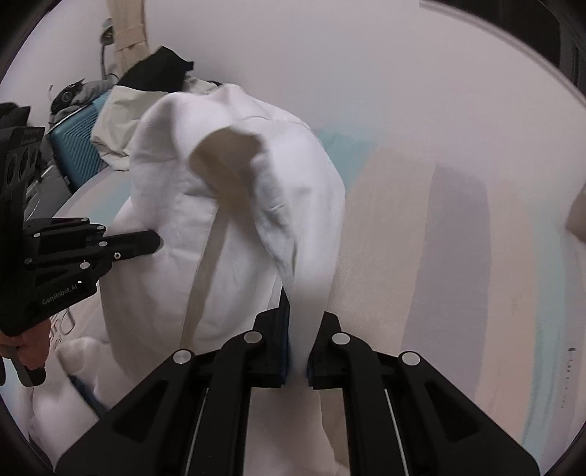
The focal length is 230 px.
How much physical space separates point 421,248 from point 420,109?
0.418 meters

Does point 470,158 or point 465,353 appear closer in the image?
point 465,353

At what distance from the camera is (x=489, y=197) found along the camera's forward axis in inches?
17.08

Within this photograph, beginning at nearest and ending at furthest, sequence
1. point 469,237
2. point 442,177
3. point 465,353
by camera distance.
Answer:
point 465,353 < point 469,237 < point 442,177

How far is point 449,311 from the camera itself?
270 mm

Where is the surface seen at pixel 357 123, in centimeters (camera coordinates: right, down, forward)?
(17.3, -34.8, 59.0)

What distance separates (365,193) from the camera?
0.425 metres

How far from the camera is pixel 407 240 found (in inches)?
13.99

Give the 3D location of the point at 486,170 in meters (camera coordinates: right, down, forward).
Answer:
(0.577, -0.216, 0.489)

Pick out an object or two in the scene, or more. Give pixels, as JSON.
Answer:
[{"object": "teal ribbed suitcase", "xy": [79, 147]}]

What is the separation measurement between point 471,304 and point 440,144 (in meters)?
0.477

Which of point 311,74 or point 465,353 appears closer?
point 465,353

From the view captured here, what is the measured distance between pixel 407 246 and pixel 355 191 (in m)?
0.152

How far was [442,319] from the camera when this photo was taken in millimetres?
263

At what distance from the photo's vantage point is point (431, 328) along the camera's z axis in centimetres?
25.5

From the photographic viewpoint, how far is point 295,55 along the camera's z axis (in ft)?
1.594

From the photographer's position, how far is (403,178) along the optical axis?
45.9cm

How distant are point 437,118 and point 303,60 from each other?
16.18 inches
